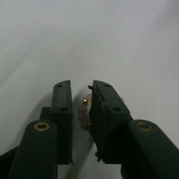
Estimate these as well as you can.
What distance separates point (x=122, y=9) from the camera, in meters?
0.149 meters

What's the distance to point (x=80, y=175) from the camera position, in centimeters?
9.9 centimeters

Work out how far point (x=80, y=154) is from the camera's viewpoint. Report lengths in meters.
0.103 meters

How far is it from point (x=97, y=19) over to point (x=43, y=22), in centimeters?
4.0 centimeters

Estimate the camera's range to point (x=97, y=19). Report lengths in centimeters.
14.2 centimeters

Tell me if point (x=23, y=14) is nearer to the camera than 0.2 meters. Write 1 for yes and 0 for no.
1

